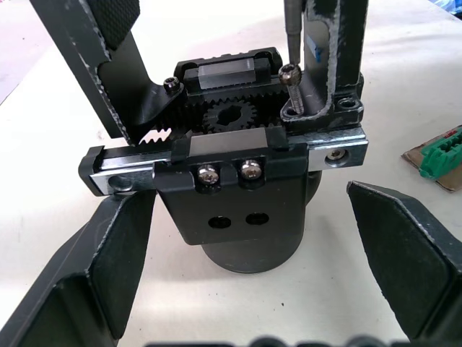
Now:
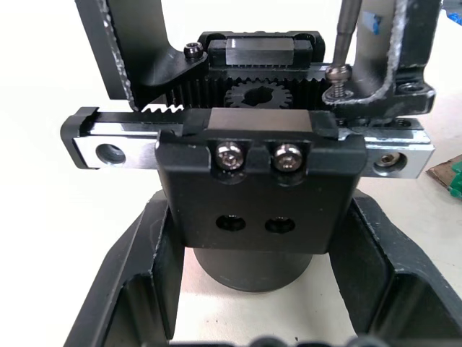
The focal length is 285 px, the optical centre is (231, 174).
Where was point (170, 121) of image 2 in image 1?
[162, 149]
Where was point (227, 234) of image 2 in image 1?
[218, 229]
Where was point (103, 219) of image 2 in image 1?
hidden
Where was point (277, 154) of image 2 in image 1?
[243, 168]
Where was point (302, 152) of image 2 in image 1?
[261, 164]
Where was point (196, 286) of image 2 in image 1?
[205, 274]
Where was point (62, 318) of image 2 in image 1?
hidden
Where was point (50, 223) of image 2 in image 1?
hidden
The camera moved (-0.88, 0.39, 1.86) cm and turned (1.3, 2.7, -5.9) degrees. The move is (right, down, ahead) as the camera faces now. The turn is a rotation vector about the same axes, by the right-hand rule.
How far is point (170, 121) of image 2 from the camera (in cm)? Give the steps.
Same point in image 1: (162, 149)
Lens distortion: small
Corrected for the turn = (162, 149) rotated by (-1.3, -2.7, 5.9) degrees = (150, 148)
Parallax in y = 148 − 121 = 27 px
Pixels from centre = 148 − 174 = -26 px
Depth = (focal length × move down − pixels from centre × move ahead) / parallax = (285 × 0.39 − (-26) × 1.86) / 27 = (111.15 − (-48.36)) / 27 = 159.51 / 27 = 5.9 cm
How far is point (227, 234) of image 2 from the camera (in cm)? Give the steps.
Same point in image 1: (218, 229)
Lens distortion: small
Corrected for the turn = (218, 229) rotated by (-1.3, -2.7, 5.9) degrees = (198, 234)
Parallax in x = 198 − 227 = -29 px
Pixels from centre = 198 − 231 = -33 px
Depth = (focal length × move right − pixels from centre × move ahead) / parallax = (285 × (-0.88) − (-33) × 1.86) / (-29) = (-250.8 − (-61.38)) / (-29) = -189.42 / (-29) = 6.5 cm
